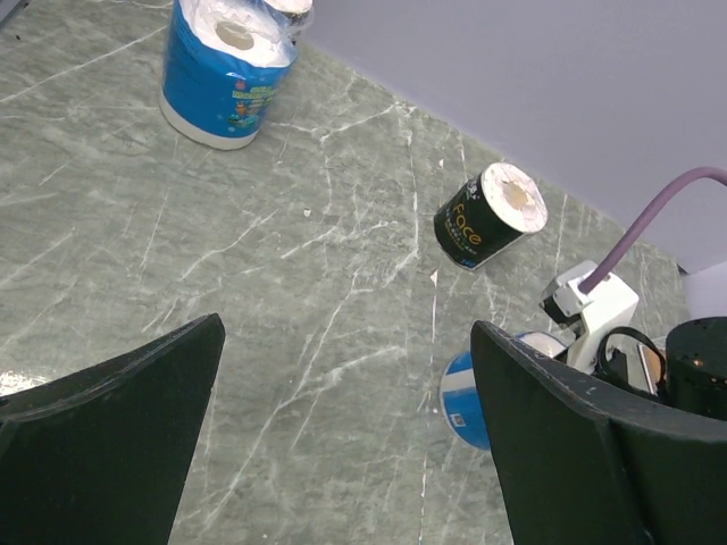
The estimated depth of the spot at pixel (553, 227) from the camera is 28.7 inches.
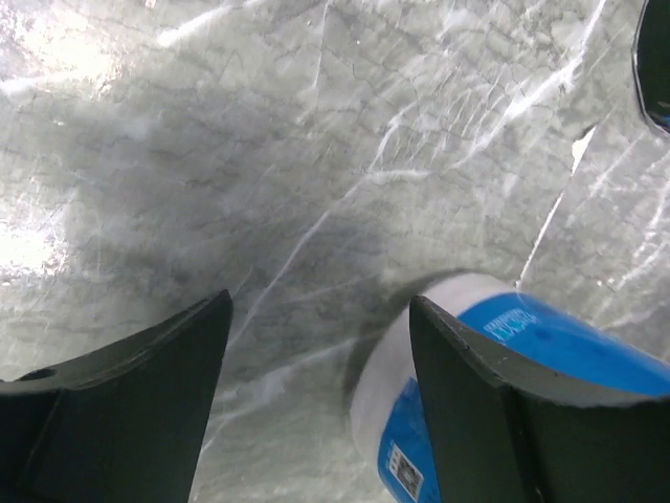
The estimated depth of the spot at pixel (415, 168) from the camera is 6.7 inches.
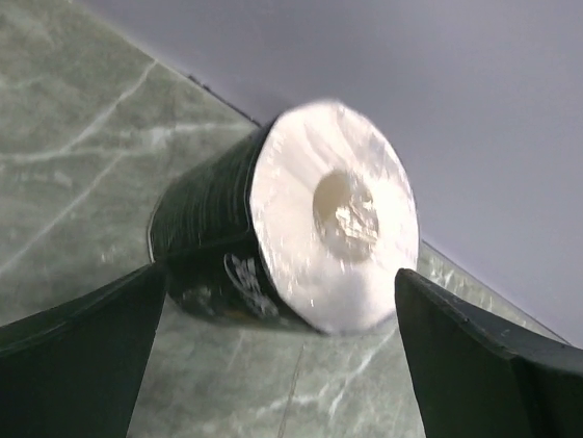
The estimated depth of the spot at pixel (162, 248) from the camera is 8.1 inches.
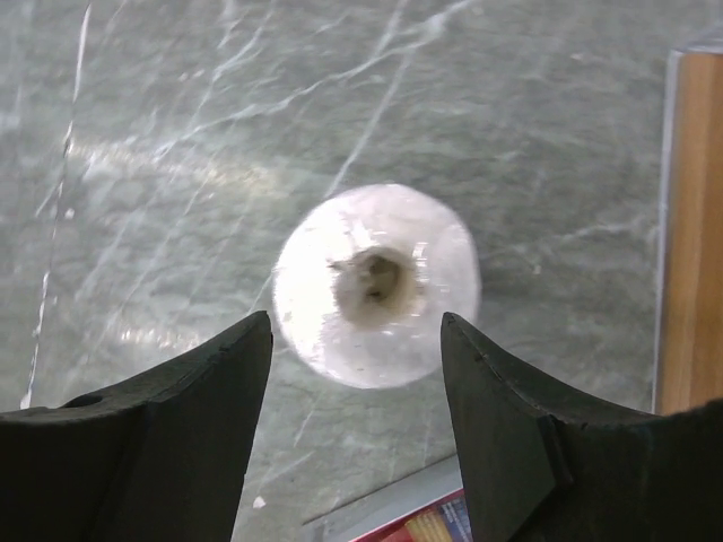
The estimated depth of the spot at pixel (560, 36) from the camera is 12.2 inches.
